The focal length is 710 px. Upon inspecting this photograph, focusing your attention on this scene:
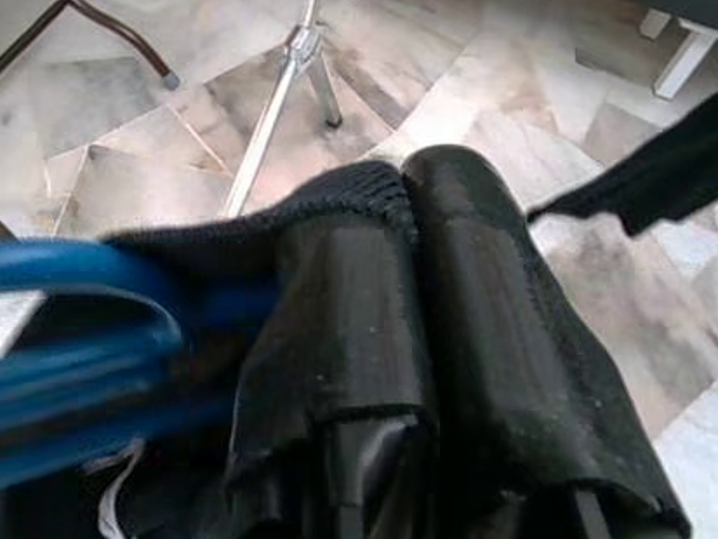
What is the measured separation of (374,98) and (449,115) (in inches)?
5.69

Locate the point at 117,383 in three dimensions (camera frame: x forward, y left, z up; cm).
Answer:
(12.0, 4.2, -2.0)

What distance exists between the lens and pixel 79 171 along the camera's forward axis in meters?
1.025

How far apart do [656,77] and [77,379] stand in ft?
5.528

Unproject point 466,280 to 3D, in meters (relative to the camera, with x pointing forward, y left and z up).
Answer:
(0.070, -0.010, -0.001)

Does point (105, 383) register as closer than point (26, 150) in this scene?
Yes

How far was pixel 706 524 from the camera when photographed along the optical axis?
0.962 metres

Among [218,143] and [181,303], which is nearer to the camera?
[181,303]

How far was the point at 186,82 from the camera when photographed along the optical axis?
1196 millimetres

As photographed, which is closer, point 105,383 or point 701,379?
point 105,383

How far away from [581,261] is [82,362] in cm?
114.2

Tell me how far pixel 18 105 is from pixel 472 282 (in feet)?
3.831

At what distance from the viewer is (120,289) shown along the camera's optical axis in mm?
99

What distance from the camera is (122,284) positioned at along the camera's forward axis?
9.8 centimetres

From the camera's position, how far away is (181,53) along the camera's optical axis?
1.239 metres

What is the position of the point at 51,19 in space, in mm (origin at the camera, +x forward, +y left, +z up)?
(1044, 476, 386)

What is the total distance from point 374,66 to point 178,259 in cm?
131.5

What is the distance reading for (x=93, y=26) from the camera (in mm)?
1218

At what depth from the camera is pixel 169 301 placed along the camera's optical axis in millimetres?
106

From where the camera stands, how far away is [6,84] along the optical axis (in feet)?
3.566

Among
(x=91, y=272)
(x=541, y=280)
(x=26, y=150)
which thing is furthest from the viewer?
(x=26, y=150)

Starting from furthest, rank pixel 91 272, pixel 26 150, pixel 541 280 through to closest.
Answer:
pixel 26 150
pixel 91 272
pixel 541 280

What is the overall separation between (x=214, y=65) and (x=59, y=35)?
273mm
